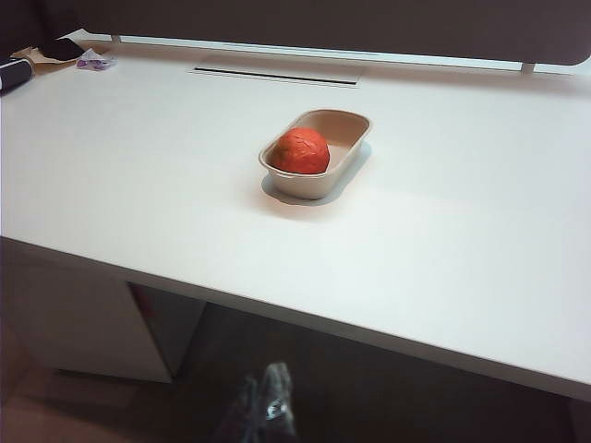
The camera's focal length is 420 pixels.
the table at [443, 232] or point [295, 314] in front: point [295, 314]
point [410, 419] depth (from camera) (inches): 42.3
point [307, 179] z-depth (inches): 19.9
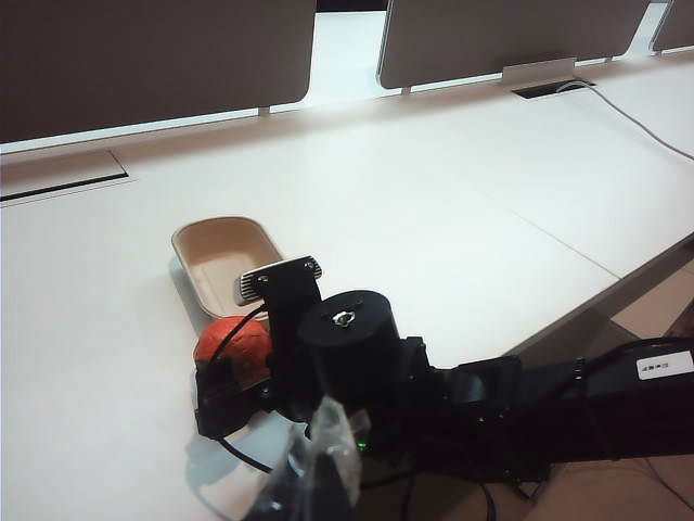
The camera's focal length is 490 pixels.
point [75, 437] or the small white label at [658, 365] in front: small white label at [658, 365]
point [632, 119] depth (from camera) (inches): 50.9
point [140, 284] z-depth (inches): 23.1
